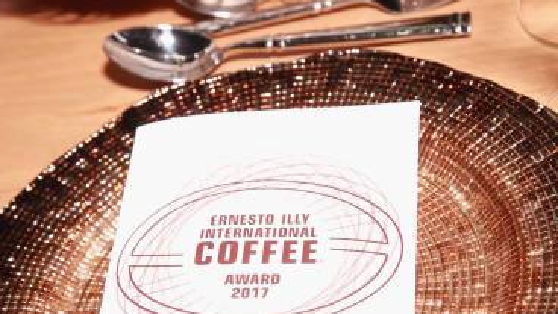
Q: which is deeper the silver spoon at pixel <206, 55> or the white menu card at pixel <255, 308>
(1) the silver spoon
(2) the white menu card
A: (1)
Q: Please report the distance between the lens and the surface at <282, 25>.
(1) 1269 mm
(2) 881 mm
A: (2)
Q: How much distance lies between the white menu card at pixel <255, 308> and the silver spoon at pixel <206, 55>, point to point?
(1) 212 mm
(2) 97 mm
A: (1)
Q: Between the surface at <526, 119> and the surface at <82, 119>, what's closest to the camera?
(1) the surface at <82, 119>
(2) the surface at <526, 119>
A: (2)
Q: distance camera the cutlery handle at pixel <363, 34>
(1) 384 mm
(2) 175 mm
(3) 1843 mm
(4) 841 mm
A: (4)
Q: How far does the camera sit from the surface at <40, 29>?
(1) 1328 mm
(2) 1883 mm
(3) 661 mm
(4) 937 mm
A: (4)
Q: Report the point-to-point distance between the surface at <282, 25> and the cutlery handle at pixel <363, 34>.
(1) 58 mm
(2) 92 mm
A: (1)
